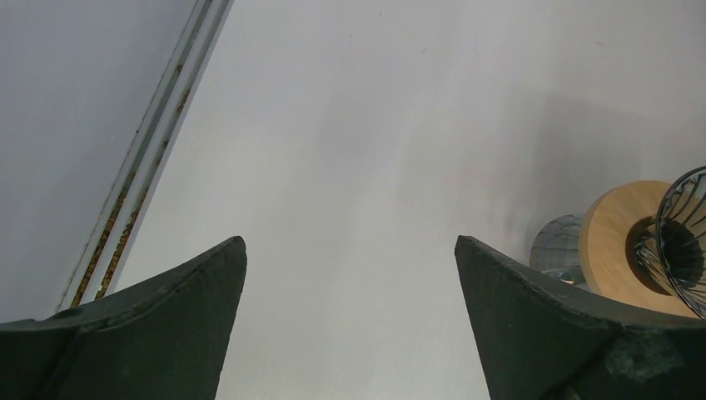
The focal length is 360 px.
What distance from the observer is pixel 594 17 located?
0.448 m

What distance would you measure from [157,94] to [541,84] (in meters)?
0.465

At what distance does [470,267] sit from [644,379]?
0.246 ft

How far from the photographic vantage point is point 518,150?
0.403 metres

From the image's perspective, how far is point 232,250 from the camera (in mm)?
132

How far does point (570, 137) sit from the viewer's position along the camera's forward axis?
410 millimetres

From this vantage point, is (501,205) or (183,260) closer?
(183,260)

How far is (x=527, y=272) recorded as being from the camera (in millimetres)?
101

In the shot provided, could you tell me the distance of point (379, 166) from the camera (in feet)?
1.287

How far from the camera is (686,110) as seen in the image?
42.3 cm

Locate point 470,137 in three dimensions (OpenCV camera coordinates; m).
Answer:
(0.131, -0.072, 0.404)

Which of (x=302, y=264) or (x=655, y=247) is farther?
(x=302, y=264)

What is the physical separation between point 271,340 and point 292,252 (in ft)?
0.288

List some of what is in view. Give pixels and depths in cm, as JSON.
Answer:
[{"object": "metal rail", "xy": [146, 179], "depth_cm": 40.0}]

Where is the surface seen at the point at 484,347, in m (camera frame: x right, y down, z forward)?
(0.043, 0.049, 0.119)

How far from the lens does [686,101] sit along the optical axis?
0.426 m

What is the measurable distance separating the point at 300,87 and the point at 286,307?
24.3cm

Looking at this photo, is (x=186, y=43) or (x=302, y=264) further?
(x=186, y=43)
